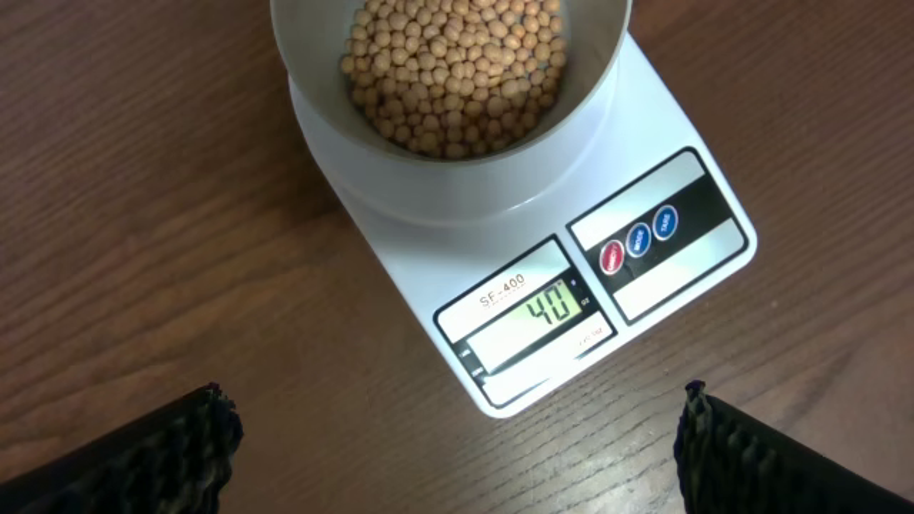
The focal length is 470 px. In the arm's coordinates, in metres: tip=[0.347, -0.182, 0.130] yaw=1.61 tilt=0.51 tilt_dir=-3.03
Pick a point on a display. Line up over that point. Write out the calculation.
Display: pixel (550, 307)
Spot straight below the gripper: (468, 345)
Gap right in the picture ≈ 0.038 m
Gap up in the picture ≈ 0.018 m
Picture right, in the arm's axes = (cos(yaw), sin(yaw)) = (cos(1.61), sin(1.61)) = (-0.039, 0.999)
Picture up, in the arm's axes = (-sin(yaw), cos(yaw)) = (-0.999, -0.039)
Move = gap right × picture right + gap up × picture up = 0.038 × (-0.039, 0.999) + 0.018 × (-0.999, -0.039) = (-0.019, 0.037) m
Goal = tip + move = (0.347, -0.182) + (-0.019, 0.037) = (0.328, -0.145) m
Distance to move = √((-0.019)² + 0.037²) = 0.042 m
Already lined up (within 0.02 m)? 0.042 ≥ 0.02, so no
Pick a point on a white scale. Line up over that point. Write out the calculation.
White scale: pixel (537, 283)
Spot straight below the gripper: (468, 345)
Gap right in the picture ≈ 0.031 m
Gap up in the picture ≈ 0.029 m
Picture right, in the arm's axes = (cos(yaw), sin(yaw)) = (cos(1.61), sin(1.61)) = (-0.039, 0.999)
Picture up, in the arm's axes = (-sin(yaw), cos(yaw)) = (-0.999, -0.039)
Move = gap right × picture right + gap up × picture up = 0.031 × (-0.039, 0.999) + 0.029 × (-0.999, -0.039) = (-0.030, 0.030) m
Goal = tip + move = (0.347, -0.182) + (-0.030, 0.030) = (0.317, -0.152) m
Distance to move = √((-0.030)² + 0.030²) = 0.042 m
Already lined up (within 0.02 m)? 0.042 ≥ 0.02, so no
